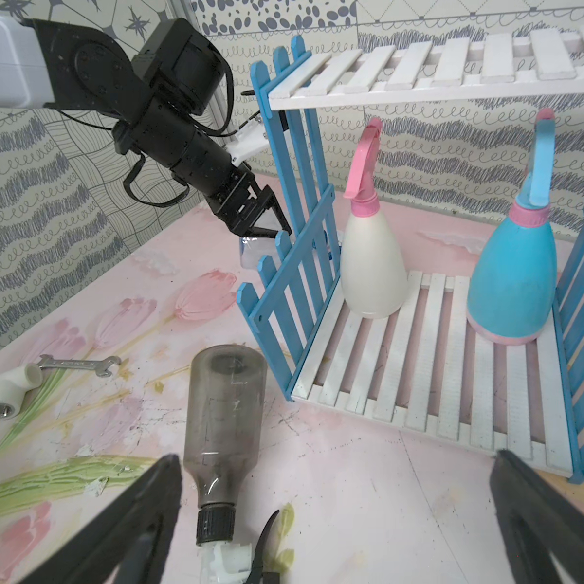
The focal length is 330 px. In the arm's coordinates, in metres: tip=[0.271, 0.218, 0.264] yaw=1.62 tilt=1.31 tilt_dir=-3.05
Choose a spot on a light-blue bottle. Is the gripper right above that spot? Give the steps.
Light-blue bottle: at (513, 281)
Going straight down, the gripper lands: below the image
Error right in the image ≈ 0.155 m
Error up in the image ≈ 0.203 m
Image right, in the arm's axes = (cos(yaw), sin(yaw)) = (cos(1.62), sin(1.62)) = (-0.049, 0.999)
Image up, in the arm's axes = (-sin(yaw), cos(yaw)) = (-0.999, -0.049)
Move = error right × image right + error up × image up = 0.155 × (-0.049, 0.999) + 0.203 × (-0.999, -0.049) = (-0.210, 0.145) m
Target = tip + move = (0.271, 0.218) + (-0.210, 0.145) = (0.061, 0.363) m
Distance to move = √((-0.210)² + 0.145²) = 0.255 m
Lined up (within 0.02 m)? 0.255 ≥ 0.02, so no
